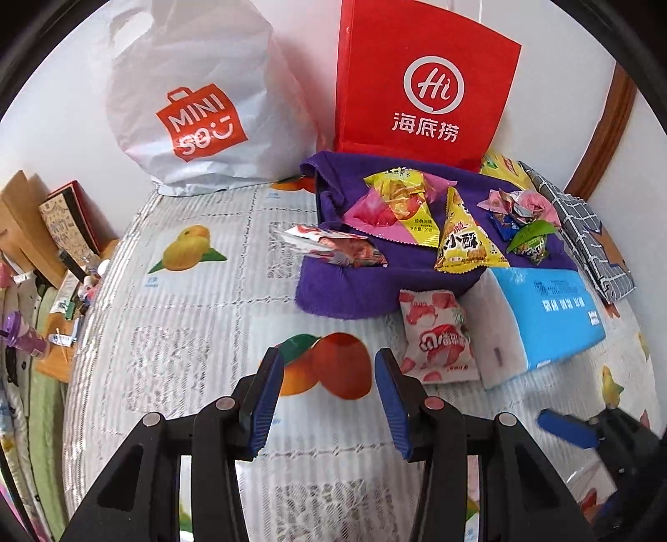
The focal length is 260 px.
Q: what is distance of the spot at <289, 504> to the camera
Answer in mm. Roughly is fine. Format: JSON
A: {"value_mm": 119}
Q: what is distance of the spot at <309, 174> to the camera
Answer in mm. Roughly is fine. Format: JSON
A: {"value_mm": 308}
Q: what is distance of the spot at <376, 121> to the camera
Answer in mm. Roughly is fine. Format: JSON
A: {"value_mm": 275}
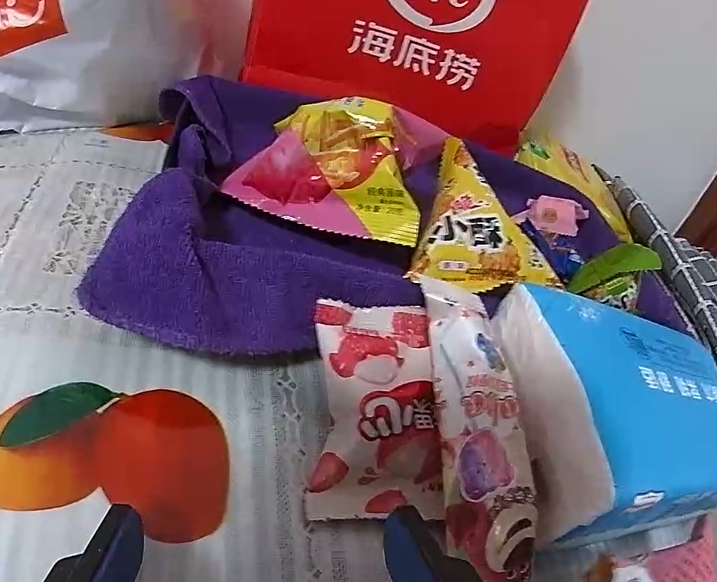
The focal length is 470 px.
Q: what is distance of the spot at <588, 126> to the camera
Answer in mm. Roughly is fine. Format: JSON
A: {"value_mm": 500}
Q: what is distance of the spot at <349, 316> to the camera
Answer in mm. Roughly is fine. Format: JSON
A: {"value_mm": 161}
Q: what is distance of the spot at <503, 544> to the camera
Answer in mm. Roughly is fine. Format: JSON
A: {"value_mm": 115}
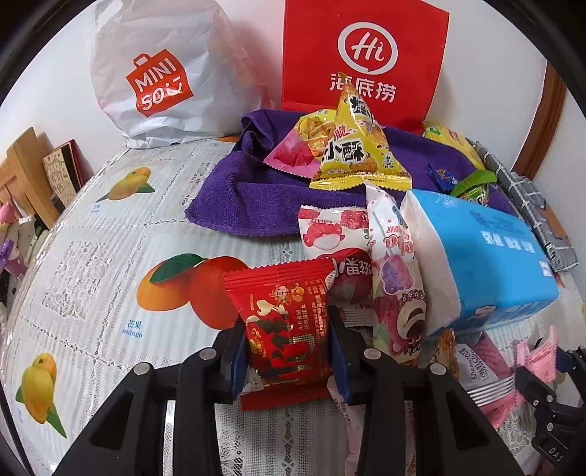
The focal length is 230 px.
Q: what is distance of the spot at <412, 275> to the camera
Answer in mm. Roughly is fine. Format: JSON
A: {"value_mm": 103}
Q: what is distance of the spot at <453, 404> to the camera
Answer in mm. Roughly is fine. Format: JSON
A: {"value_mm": 46}
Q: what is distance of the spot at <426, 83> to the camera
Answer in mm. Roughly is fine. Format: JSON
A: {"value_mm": 209}
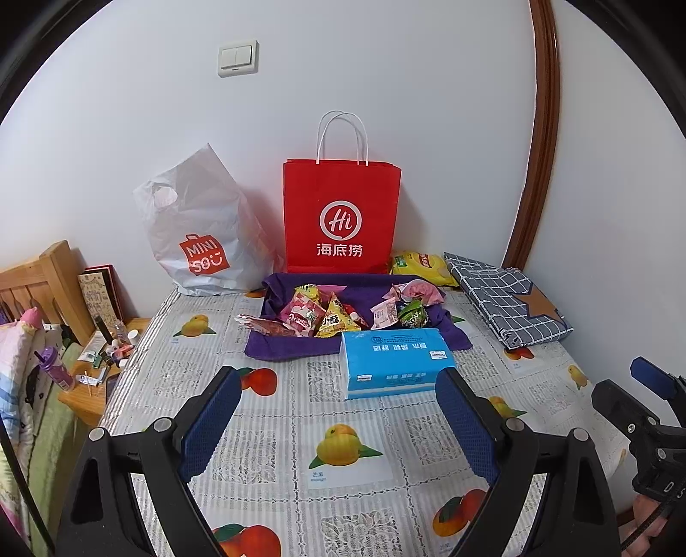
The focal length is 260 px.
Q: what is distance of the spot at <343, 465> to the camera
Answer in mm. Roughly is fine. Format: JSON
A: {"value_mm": 259}
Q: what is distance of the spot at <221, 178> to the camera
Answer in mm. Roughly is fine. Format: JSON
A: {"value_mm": 413}
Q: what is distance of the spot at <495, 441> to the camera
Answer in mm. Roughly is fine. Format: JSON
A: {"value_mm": 60}
